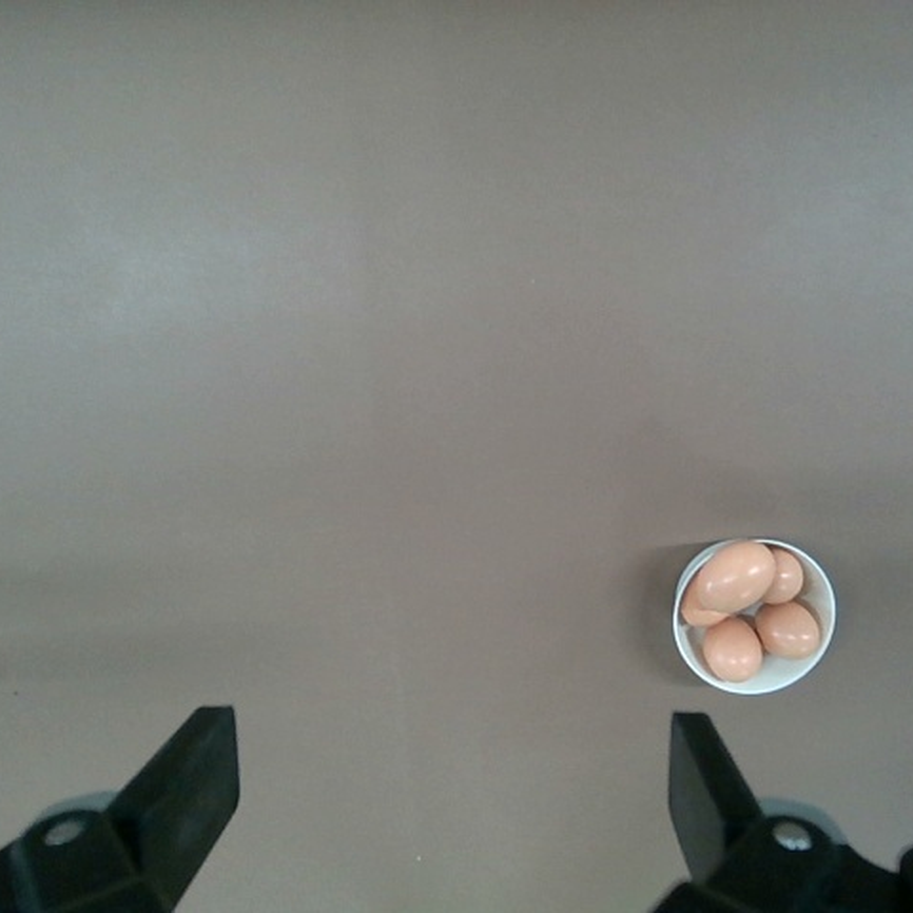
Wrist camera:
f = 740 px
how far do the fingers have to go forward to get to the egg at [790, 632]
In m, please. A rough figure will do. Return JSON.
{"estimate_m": 0.36}
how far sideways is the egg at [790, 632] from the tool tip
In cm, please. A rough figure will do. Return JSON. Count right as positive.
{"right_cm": 22}
